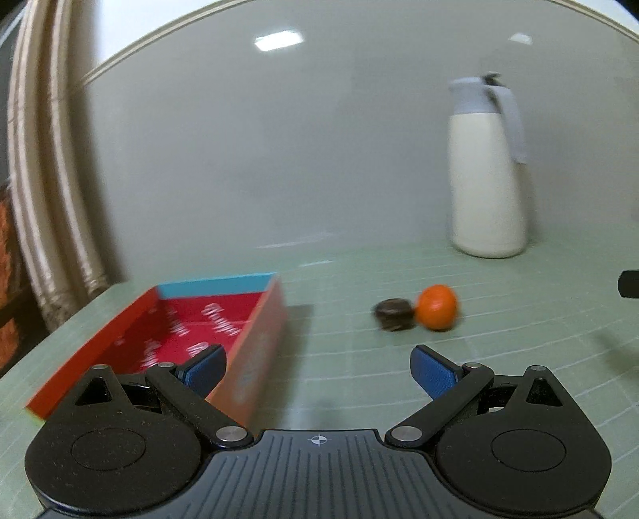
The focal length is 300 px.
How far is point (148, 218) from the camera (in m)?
0.565
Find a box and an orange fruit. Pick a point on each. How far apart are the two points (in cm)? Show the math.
Box: at (174, 321), depth: about 34.4 cm
Orange fruit: at (435, 310), depth: about 24.7 cm
Gap across the image: about 28.5 cm
Depth gap = 34.4 - 24.7 = 9.7 cm
Total distance = sqrt(gap across the image^2 + depth gap^2) = sqrt(28.5^2 + 9.7^2) = 30.1 cm
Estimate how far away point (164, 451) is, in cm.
4.9
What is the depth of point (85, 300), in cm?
56.2
